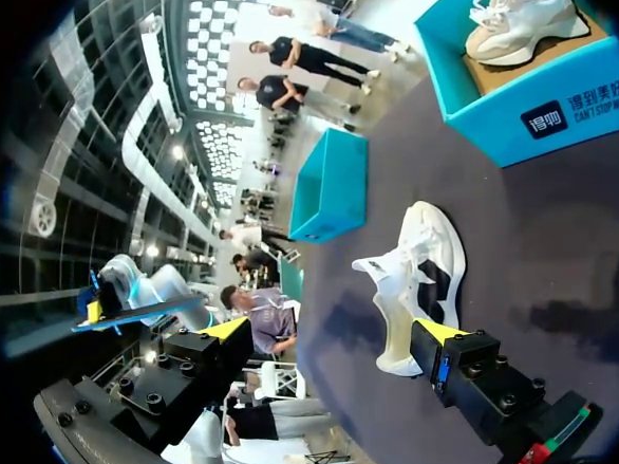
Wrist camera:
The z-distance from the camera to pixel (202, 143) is 6.47 m.
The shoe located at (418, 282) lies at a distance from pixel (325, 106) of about 2.82 m.
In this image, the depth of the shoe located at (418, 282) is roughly 0.28 m.
